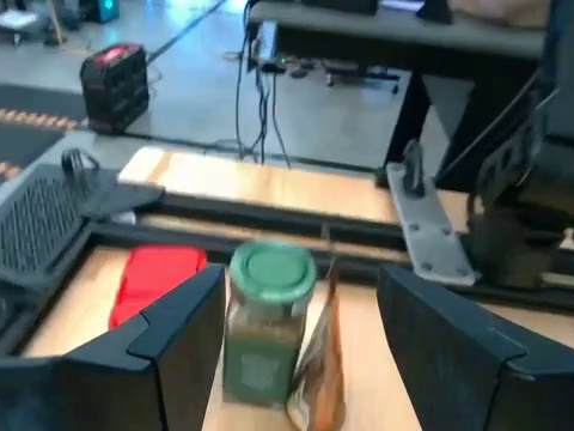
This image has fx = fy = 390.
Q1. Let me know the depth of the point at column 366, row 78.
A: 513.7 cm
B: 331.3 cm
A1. B

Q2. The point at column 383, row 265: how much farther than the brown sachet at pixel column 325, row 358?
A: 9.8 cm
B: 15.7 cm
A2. B

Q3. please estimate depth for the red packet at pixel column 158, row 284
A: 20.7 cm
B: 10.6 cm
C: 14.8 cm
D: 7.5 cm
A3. A

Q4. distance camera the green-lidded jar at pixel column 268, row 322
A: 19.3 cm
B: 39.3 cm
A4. A

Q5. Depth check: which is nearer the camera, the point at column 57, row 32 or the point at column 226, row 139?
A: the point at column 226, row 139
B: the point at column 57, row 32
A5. A

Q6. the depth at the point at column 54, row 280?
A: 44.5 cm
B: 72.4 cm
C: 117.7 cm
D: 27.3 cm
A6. D

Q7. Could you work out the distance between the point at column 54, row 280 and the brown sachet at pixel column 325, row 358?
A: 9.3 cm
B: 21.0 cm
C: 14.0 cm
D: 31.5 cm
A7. B

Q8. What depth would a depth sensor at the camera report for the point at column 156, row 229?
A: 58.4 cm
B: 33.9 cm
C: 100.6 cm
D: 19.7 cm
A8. B

